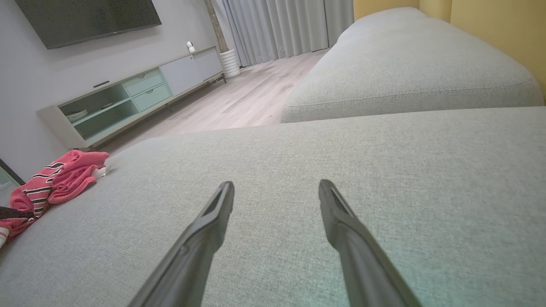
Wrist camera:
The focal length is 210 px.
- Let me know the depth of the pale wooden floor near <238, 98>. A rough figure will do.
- 215 centimeters
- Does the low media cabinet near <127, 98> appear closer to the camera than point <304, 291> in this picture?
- no
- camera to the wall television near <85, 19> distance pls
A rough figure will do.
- 177 centimeters
